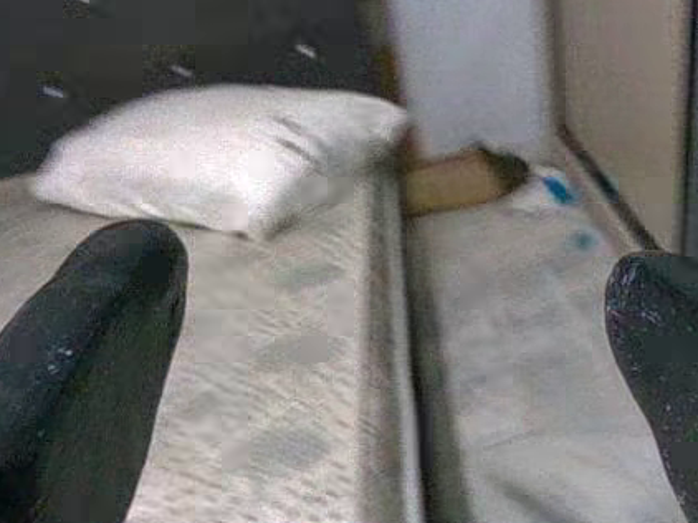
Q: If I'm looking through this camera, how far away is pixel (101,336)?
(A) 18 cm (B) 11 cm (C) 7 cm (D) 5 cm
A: (C) 7 cm
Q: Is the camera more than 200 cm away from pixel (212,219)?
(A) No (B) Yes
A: (A) No
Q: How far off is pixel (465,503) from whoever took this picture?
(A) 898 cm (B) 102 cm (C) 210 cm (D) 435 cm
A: (B) 102 cm
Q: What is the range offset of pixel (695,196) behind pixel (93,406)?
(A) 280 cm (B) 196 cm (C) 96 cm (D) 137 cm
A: (C) 96 cm
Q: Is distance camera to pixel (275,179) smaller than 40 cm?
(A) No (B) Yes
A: (A) No
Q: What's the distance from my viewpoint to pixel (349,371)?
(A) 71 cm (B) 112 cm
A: (A) 71 cm
